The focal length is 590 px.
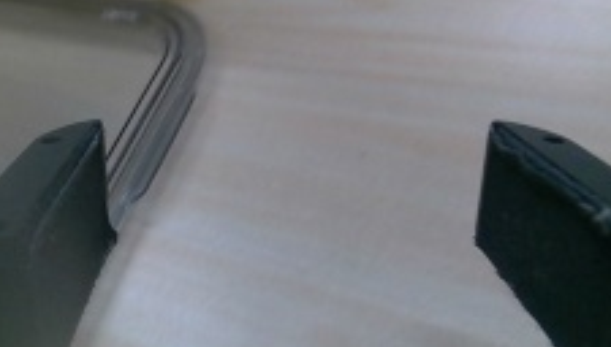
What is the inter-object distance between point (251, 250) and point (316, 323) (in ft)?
0.08

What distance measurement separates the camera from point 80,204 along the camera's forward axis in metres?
0.08

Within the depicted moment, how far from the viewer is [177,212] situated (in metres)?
0.17

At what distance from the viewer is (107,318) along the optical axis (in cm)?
15.0

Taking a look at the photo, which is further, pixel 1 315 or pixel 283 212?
pixel 283 212

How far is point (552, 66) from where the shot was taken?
0.18 metres

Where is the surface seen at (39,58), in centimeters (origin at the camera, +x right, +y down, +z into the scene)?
(-9.6, -4.1, 20.2)

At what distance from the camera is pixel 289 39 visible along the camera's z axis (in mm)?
199

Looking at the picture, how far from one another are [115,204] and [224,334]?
0.166 ft

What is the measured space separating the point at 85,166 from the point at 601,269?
0.229 ft

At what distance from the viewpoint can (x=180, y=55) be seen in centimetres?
19.7

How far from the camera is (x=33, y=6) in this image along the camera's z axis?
217 mm

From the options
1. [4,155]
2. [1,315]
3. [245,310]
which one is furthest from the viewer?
[4,155]

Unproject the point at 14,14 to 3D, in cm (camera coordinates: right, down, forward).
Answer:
(-11.4, -6.2, 21.6)

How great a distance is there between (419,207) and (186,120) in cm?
7.5

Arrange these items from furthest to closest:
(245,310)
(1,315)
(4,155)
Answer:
(4,155) → (245,310) → (1,315)

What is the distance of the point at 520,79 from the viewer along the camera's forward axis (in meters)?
0.18

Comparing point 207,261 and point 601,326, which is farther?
point 207,261

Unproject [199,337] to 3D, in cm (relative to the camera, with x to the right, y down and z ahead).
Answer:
(-2.6, 4.0, 14.6)

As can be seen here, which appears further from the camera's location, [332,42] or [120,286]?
[332,42]

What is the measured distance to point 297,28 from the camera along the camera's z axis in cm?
20.2

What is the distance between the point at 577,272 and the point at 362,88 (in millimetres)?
113

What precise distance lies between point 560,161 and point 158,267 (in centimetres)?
10.6
